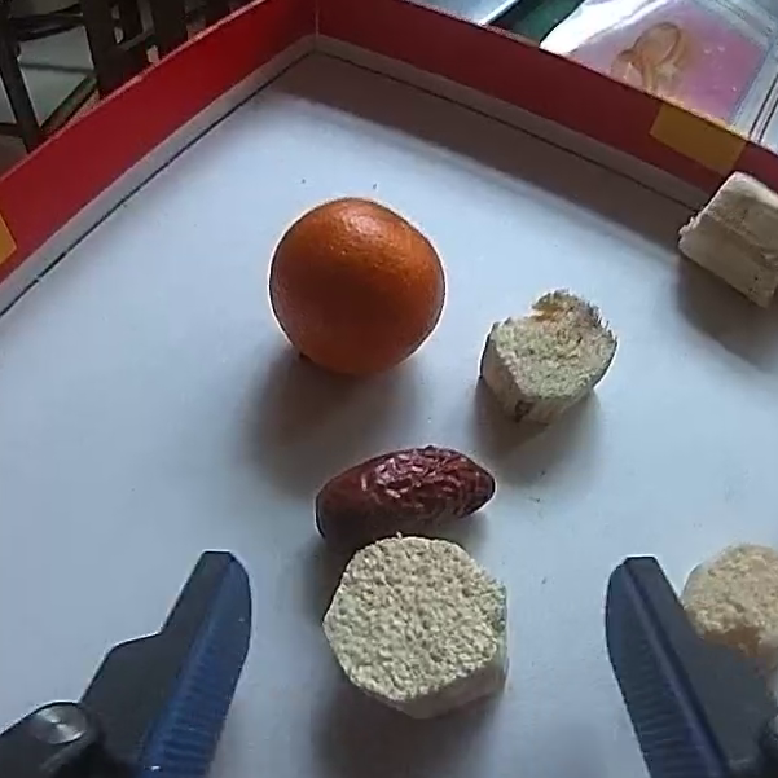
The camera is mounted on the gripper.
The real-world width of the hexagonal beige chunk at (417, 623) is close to 2.8 cm.
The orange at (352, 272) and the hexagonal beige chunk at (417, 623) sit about 6.3 cm from each other.
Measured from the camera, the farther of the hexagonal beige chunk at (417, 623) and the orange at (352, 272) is the orange.
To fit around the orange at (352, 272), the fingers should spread 3.3 cm.
